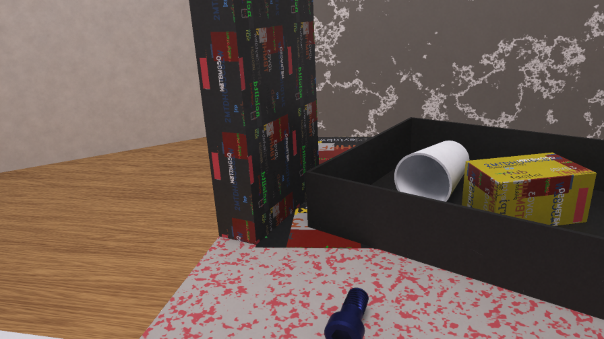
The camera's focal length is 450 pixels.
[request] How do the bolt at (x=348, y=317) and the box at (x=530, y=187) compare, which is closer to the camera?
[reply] the bolt
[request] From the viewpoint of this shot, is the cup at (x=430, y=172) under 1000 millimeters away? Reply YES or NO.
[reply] YES
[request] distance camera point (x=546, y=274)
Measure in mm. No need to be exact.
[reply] 401 millimeters
